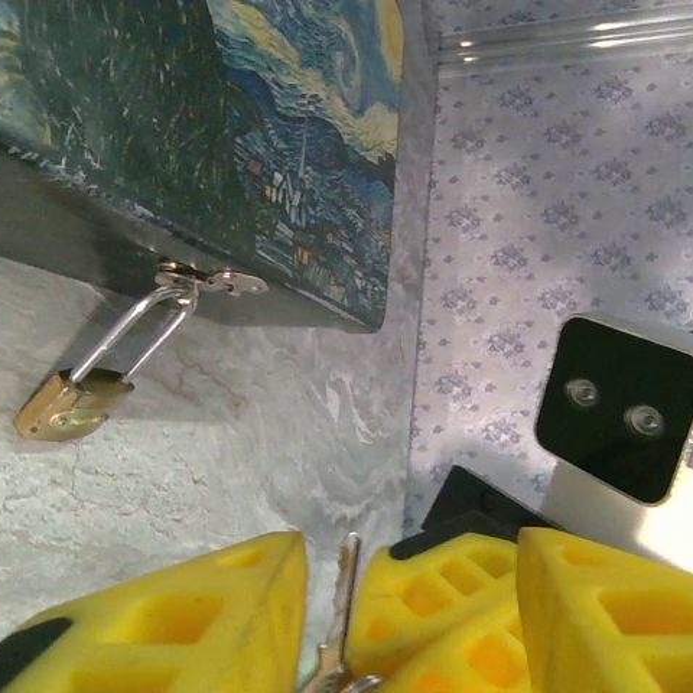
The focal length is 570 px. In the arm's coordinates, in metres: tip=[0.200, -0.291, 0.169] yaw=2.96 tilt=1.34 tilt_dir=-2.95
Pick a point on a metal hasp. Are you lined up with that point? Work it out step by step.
Metal hasp: pixel (207, 279)
Spot straight below the gripper: left of the picture
Gap right in the picture ≈ 0.070 m
Gap up in the picture ≈ 0.049 m
Picture right, in the arm's axes = (cos(yaw), sin(yaw)) = (cos(2.96), sin(2.96)) = (-0.984, 0.181)
Picture up, in the arm's axes = (-sin(yaw), cos(yaw)) = (-0.181, -0.984)
Move = gap right × picture right + gap up × picture up = 0.070 × (-0.984, 0.181) + 0.049 × (-0.181, -0.984) = (-0.078, -0.036) m
New position = tip + move = (0.200, -0.291) + (-0.078, -0.036) = (0.122, -0.327) m
Length of the move = √((-0.078)² + (-0.036)²) = 0.086 m
Lined up (within 0.02 m)? 0.086 ≥ 0.02, so no
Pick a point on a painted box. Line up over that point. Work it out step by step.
Painted box: pixel (264, 130)
Spot straight below the gripper: left of the picture
Gap right in the picture ≈ 0.078 m
Gap up in the picture ≈ 0.096 m
Picture right, in the arm's axes = (cos(yaw), sin(yaw)) = (cos(2.96), sin(2.96)) = (-0.984, 0.181)
Picture up, in the arm's axes = (-sin(yaw), cos(yaw)) = (-0.181, -0.984)
Move = gap right × picture right + gap up × picture up = 0.078 × (-0.984, 0.181) + 0.096 × (-0.181, -0.984) = (-0.094, -0.080) m
New position = tip + move = (0.200, -0.291) + (-0.094, -0.080) = (0.106, -0.371) m
Length of the move = √((-0.094)² + (-0.080)²) = 0.123 m
Lined up before moving (within 0.02 m)? 0.123 ≥ 0.02, so no
